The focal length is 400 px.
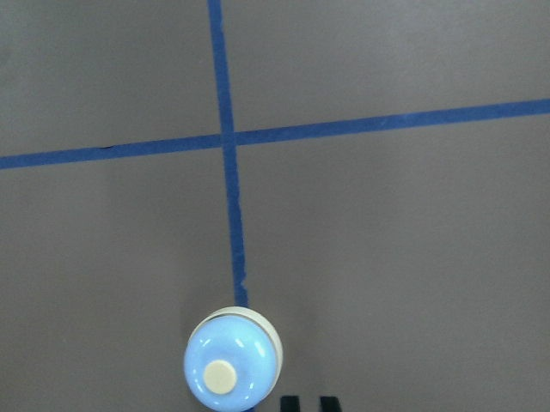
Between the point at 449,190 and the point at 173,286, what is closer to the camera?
the point at 449,190

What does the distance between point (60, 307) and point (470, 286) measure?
0.29 m

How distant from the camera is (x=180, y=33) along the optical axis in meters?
0.29

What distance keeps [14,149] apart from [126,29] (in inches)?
5.00

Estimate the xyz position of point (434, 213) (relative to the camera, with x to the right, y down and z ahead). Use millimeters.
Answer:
(106, 5, 263)

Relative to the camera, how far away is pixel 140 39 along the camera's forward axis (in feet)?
0.96

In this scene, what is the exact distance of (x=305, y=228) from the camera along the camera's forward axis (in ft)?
0.90

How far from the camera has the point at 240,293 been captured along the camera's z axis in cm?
27.8

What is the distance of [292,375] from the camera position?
0.27 metres

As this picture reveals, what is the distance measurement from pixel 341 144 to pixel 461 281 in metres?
0.12

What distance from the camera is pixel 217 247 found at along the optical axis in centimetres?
28.3

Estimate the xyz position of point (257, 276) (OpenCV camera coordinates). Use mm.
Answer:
(-11, 50, 278)

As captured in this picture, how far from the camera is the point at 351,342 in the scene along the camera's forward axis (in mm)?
268

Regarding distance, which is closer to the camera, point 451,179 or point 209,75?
point 451,179

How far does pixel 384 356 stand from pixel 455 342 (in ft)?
0.15

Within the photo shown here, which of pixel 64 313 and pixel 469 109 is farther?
pixel 64 313

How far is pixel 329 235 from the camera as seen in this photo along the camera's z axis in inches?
10.74

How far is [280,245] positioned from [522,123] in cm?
17.8

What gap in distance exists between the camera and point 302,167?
0.908ft

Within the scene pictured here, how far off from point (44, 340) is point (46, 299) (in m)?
0.03

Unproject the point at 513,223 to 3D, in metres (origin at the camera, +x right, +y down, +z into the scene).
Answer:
(0.155, 0.012, 0.256)
